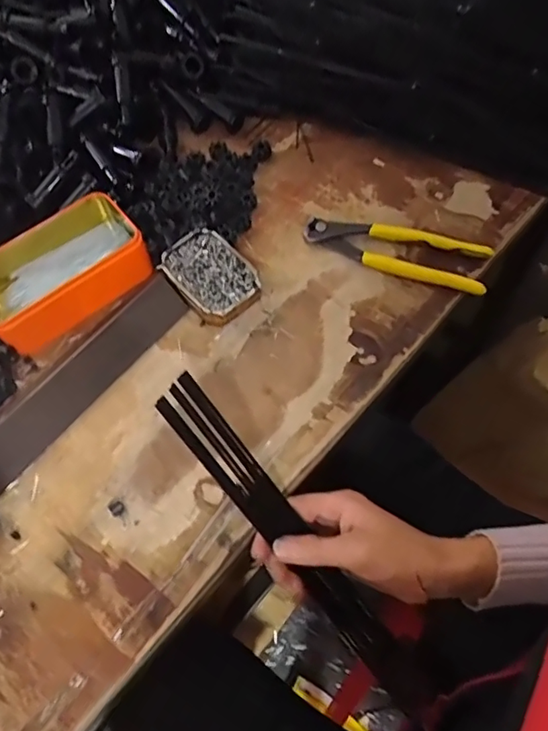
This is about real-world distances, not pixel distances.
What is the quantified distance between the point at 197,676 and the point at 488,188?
521 millimetres

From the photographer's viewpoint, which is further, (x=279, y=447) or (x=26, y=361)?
(x=26, y=361)

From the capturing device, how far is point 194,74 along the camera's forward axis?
0.536m

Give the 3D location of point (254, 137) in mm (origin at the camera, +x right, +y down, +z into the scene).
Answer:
(-20, -233, 541)

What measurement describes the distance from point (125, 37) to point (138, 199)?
17.6 cm

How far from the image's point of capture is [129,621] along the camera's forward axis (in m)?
0.361

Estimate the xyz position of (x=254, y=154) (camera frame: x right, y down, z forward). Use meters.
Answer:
(-0.020, -0.210, 0.528)

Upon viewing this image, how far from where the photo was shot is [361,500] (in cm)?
39.2

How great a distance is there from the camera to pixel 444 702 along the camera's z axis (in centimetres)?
45.2

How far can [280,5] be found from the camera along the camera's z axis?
1.781 feet

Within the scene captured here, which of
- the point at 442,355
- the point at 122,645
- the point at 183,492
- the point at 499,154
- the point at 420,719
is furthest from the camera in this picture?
the point at 442,355

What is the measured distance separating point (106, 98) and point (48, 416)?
1.001 feet

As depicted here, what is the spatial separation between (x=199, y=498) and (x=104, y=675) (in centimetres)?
12.7

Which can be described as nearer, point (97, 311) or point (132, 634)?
point (132, 634)

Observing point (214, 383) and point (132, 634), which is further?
point (214, 383)

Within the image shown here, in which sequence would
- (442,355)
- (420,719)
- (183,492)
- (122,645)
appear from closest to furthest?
(122,645) → (183,492) → (420,719) → (442,355)

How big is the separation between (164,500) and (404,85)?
427 millimetres

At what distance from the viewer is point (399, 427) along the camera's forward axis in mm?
516

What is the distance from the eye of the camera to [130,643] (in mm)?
354

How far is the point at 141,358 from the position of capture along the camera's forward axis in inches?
17.68

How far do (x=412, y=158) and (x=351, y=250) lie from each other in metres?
0.129

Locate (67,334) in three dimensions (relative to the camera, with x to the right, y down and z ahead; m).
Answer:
(-0.180, -0.027, 0.462)

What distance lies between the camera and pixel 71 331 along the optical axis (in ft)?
1.518
